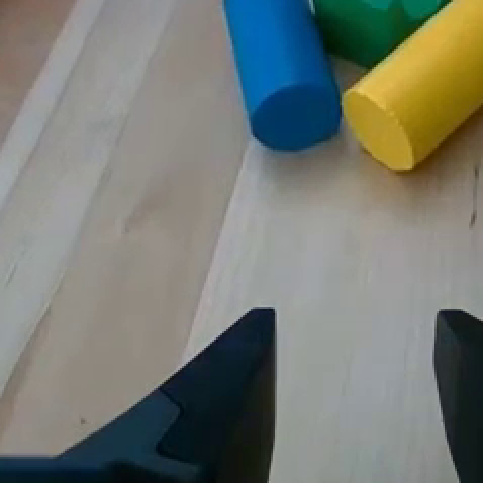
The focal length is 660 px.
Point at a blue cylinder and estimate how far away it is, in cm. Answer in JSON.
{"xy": [281, 61], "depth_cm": 19.4}
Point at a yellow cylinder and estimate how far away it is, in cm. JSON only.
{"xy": [411, 102], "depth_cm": 18.0}
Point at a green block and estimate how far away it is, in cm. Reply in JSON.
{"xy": [370, 11], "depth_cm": 20.2}
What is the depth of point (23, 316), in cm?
20.1
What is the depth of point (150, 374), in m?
0.183
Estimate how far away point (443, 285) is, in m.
0.179
